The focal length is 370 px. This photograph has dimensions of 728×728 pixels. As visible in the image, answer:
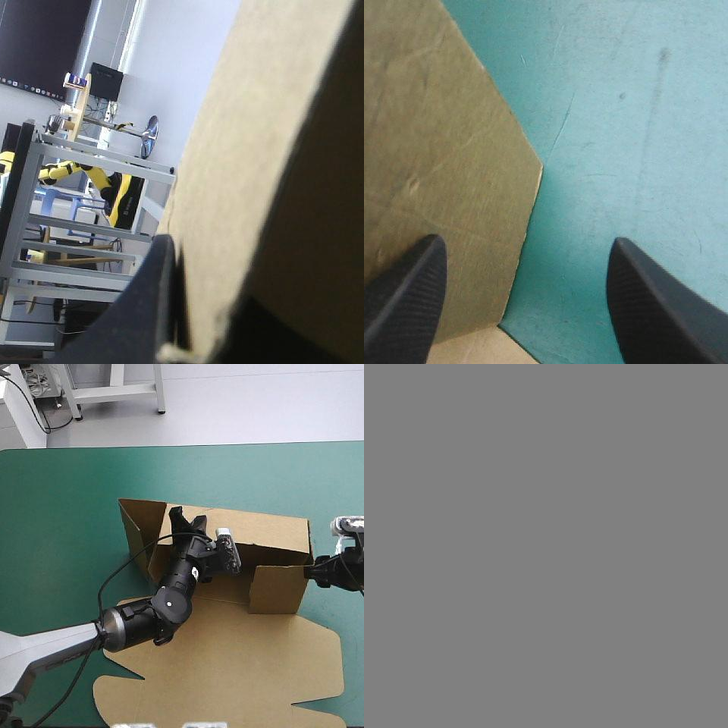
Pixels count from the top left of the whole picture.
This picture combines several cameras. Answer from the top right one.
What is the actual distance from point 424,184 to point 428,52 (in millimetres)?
38

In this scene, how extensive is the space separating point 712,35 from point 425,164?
8.51 inches

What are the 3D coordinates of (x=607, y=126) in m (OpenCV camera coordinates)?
(0.039, -0.036, 0.245)

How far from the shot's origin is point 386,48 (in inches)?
3.18

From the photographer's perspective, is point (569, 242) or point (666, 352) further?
point (569, 242)

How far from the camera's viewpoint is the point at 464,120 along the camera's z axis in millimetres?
121

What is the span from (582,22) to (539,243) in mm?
155

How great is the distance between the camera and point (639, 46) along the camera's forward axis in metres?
0.251

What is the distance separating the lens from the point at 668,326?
0.262 ft

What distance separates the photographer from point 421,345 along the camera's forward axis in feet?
0.329

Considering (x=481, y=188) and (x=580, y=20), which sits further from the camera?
(x=580, y=20)

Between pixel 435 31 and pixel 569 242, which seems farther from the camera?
pixel 569 242

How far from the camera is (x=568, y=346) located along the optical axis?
0.223 m

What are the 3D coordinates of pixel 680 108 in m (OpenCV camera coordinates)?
(0.084, -0.046, 0.239)

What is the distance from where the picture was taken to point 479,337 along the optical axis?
22.8 cm

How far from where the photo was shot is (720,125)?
0.766ft

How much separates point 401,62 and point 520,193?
0.424 ft
